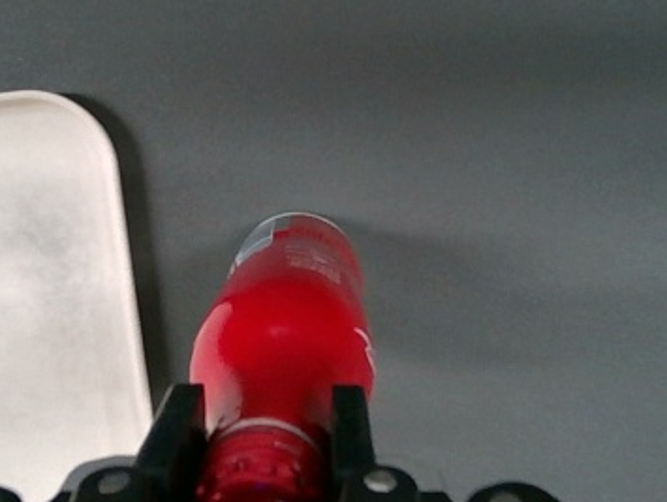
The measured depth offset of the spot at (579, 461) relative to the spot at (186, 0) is 4.9 cm.
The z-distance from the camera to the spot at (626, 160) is 30.0 cm.
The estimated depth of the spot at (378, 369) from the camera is 31.7 cm.
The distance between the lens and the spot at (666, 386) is 32.2 cm.
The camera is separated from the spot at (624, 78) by 29.2 cm.
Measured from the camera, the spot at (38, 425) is 31.8 cm away.
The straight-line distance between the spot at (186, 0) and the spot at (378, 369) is 17.3 cm.
